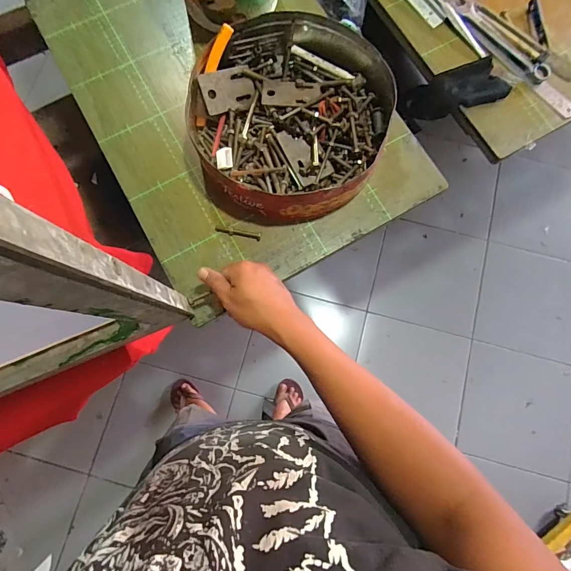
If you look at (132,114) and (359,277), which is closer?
(132,114)

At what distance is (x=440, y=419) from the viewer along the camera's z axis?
131.8 centimetres

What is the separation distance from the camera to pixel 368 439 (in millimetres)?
354

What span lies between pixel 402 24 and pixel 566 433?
1431 millimetres

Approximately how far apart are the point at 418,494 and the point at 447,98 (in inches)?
21.09

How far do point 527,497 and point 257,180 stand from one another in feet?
4.863

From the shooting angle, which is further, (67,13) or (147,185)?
(67,13)

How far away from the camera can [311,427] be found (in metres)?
0.519

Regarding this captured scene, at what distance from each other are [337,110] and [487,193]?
1.170 metres

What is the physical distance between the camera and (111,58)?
0.556 metres

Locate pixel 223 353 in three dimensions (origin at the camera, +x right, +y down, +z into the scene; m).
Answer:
(-0.226, 0.250, 1.360)

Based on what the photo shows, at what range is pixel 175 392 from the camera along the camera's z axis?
1.297m

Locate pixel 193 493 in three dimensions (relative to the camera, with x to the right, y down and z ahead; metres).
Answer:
(-0.068, 0.155, 0.278)

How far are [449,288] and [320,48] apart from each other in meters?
1.138

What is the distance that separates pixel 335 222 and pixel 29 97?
5.390ft

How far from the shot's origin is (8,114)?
1.774 ft

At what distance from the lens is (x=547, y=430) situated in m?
1.313

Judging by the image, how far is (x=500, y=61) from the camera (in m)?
0.557

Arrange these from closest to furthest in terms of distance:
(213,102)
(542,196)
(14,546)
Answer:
(213,102) → (14,546) → (542,196)

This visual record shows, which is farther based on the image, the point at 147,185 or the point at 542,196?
the point at 542,196

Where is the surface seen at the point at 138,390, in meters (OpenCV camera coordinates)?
(-0.524, 0.374, 1.333)

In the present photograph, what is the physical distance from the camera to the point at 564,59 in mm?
556

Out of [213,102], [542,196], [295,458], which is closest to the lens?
[295,458]
